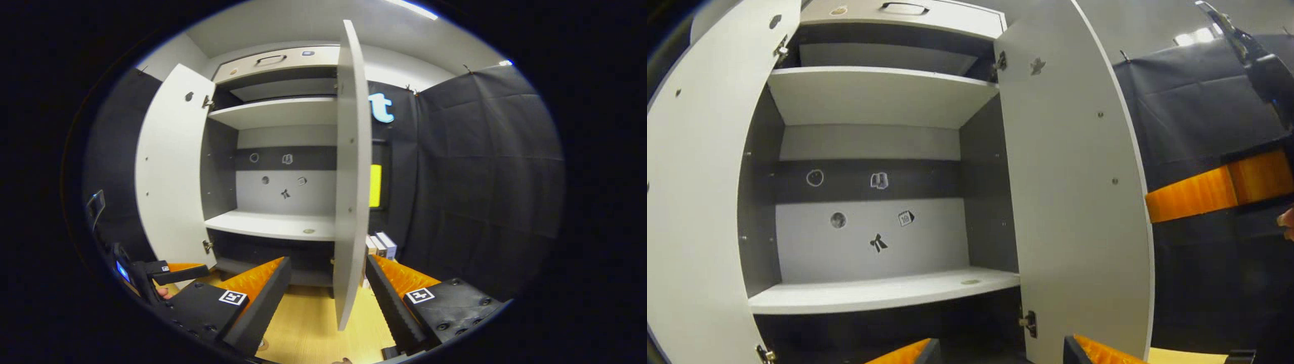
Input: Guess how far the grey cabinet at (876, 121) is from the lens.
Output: 0.669 metres.
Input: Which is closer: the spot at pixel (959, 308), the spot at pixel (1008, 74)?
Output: The spot at pixel (1008, 74).
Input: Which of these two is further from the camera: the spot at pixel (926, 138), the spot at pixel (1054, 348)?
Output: The spot at pixel (926, 138).
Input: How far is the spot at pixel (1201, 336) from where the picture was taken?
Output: 0.569 metres.
